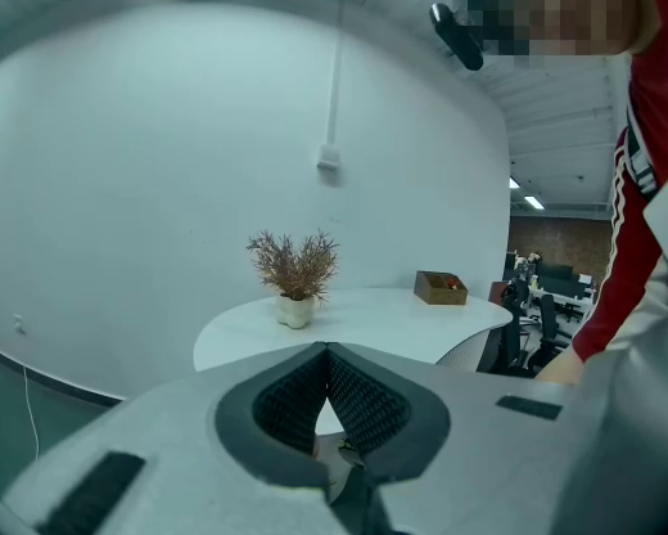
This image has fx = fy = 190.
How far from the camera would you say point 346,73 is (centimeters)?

70.6 centimeters, roughly.

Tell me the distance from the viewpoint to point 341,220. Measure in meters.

Point 341,220 sits about 0.858 meters away.

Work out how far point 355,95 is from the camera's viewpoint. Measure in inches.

Around 29.6 inches.

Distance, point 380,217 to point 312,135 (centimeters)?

It comes to 50.6 centimeters.

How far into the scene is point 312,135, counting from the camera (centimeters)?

It's 72.5 centimeters away.

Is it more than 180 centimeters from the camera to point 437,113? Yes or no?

No

